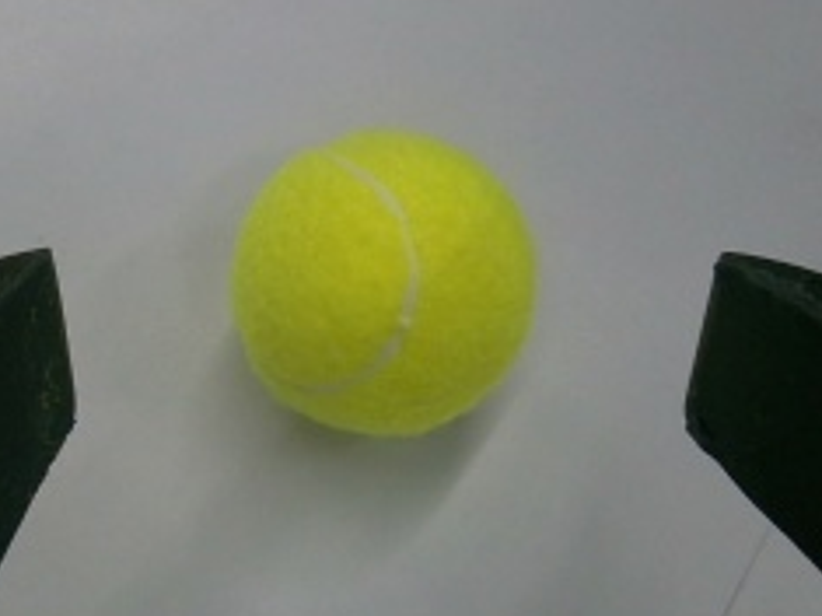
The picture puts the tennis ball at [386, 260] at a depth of 13.8 centimetres.
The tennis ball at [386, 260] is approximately 6.1 centimetres in width.
